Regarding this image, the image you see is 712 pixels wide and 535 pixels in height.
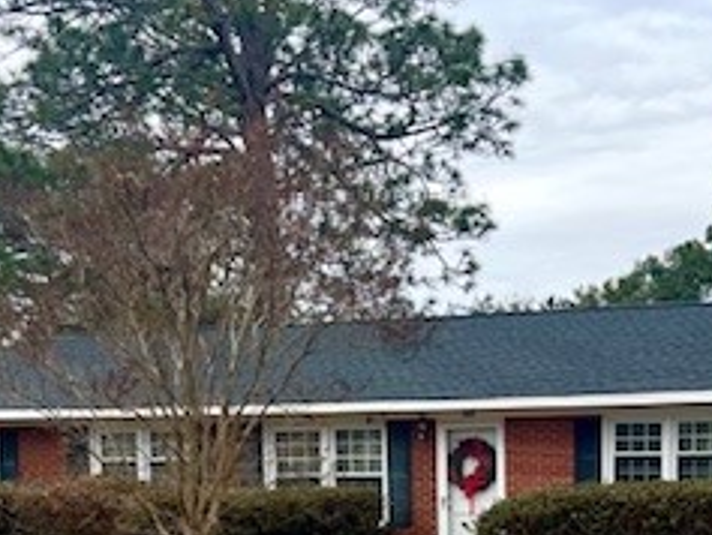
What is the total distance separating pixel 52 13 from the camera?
25.2 meters

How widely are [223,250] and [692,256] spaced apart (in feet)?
122

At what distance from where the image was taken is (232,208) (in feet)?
43.7

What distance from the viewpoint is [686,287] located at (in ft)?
159

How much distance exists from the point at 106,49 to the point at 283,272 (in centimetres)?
1250

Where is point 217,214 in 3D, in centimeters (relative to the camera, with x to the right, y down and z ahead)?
(-119, -45, 1326)

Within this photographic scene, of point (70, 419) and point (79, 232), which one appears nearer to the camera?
point (79, 232)

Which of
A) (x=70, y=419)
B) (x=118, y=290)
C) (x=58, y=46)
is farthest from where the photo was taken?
(x=58, y=46)

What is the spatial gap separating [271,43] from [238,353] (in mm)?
12574

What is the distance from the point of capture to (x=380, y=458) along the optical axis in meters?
18.8

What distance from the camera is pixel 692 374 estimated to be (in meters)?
17.3

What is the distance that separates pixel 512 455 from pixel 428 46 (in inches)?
384

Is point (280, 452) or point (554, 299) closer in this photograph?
point (280, 452)

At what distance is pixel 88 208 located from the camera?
527 inches

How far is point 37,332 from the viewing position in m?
15.0

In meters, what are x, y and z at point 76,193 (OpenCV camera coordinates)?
(-2.60, -0.68, 14.40)

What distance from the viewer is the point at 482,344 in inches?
794

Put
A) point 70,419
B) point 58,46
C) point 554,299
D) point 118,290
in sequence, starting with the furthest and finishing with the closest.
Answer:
point 554,299 > point 58,46 > point 70,419 > point 118,290

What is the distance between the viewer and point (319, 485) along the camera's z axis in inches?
738

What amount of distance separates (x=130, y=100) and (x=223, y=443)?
1242 centimetres

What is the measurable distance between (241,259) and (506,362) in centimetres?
642

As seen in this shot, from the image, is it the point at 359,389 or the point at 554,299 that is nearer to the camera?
the point at 359,389

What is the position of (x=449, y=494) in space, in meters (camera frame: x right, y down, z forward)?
(1.12, 2.74, 18.32)
